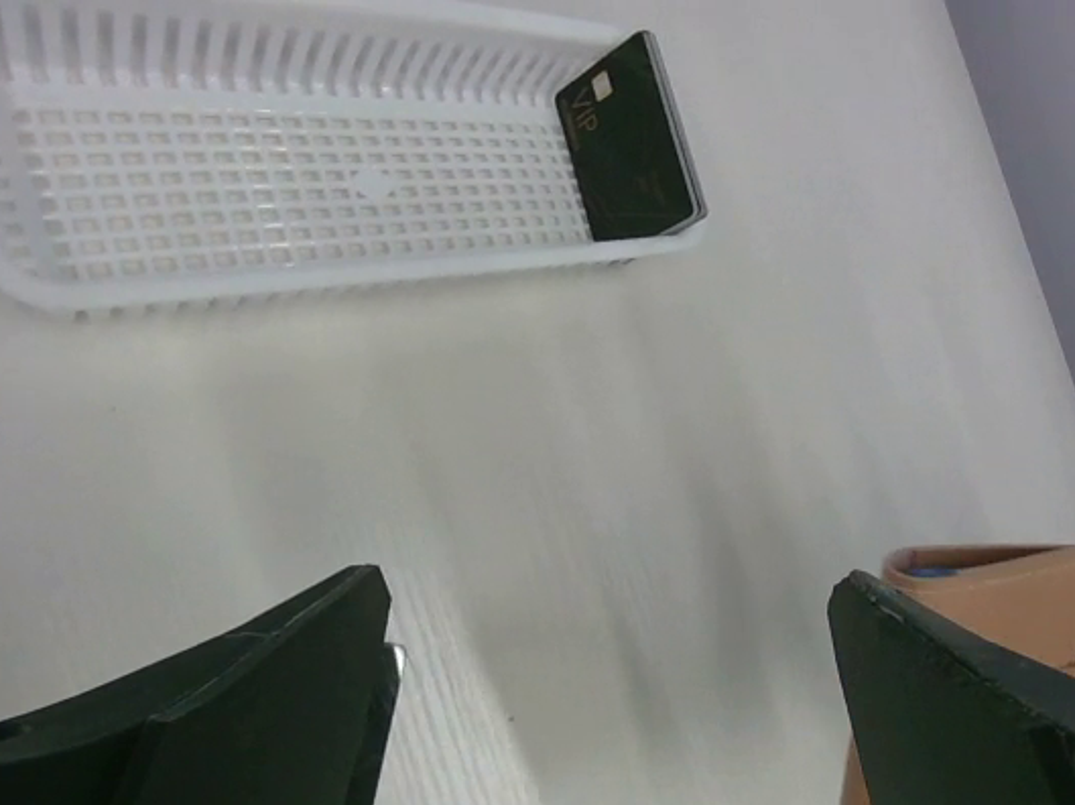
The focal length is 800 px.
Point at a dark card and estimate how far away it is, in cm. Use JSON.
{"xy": [639, 188], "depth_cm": 34.9}
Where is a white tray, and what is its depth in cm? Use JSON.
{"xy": [232, 151], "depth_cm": 28.0}
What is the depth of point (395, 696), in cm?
27.9
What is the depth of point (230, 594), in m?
0.256
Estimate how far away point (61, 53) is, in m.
0.249
